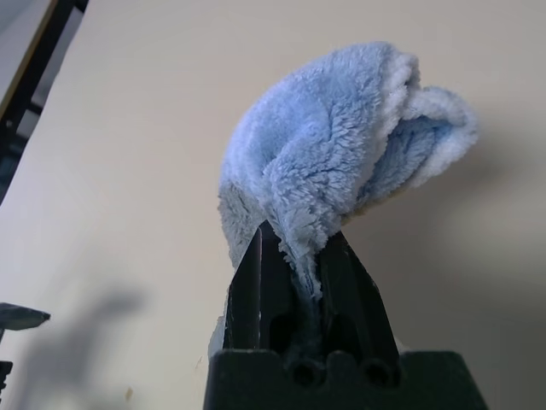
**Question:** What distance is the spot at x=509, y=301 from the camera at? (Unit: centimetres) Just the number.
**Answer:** 13.1

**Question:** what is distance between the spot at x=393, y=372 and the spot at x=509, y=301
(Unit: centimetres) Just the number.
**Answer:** 10.0

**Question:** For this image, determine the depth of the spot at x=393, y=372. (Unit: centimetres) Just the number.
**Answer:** 6.2

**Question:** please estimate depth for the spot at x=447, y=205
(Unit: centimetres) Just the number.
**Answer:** 15.6

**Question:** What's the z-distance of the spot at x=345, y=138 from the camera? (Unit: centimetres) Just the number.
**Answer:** 9.7

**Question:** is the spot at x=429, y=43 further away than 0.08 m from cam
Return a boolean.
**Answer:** True

